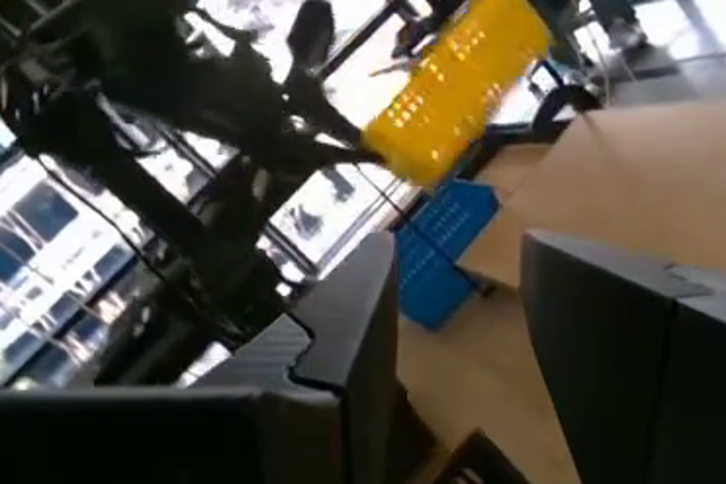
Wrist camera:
| fingertips to the black basket located at (480, 469) (inches; positive means right and up and forward) | 1.3, -9.0, 6.5 |
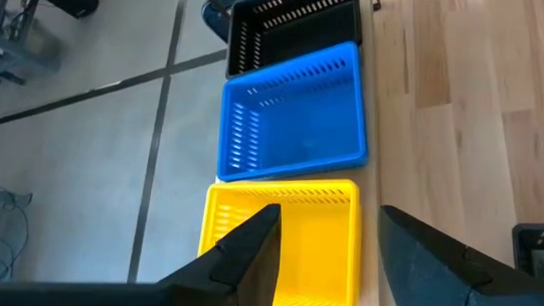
| fingertips to the black basket located at (296, 18) (inches; use signs: + is right and up and forward) | -1.0, 3.5, 14.1 |
